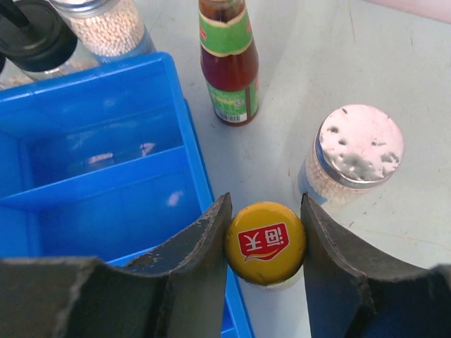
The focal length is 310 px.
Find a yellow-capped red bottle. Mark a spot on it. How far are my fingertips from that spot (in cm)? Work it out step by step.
Where the fingertips would meet: at (266, 203), depth: about 14.9 cm
Yellow-capped red bottle: at (265, 243), depth: about 11.8 cm
Ahead = object depth - fingertip depth = 11.8 - 14.9 = -3.1 cm
Right of the fingertips: about 0.0 cm
Down from the fingertips: about 1.2 cm
Total distance = sqrt(ahead^2 + right^2 + down^2) = sqrt((-3.1)^2 + 0.0^2 + 1.2^2) = 3.3 cm
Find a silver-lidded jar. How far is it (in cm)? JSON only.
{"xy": [359, 144], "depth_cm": 19.9}
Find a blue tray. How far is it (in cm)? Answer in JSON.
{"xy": [74, 179], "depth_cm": 27.4}
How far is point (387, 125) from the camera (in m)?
0.203
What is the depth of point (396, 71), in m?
0.390
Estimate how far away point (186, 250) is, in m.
0.081
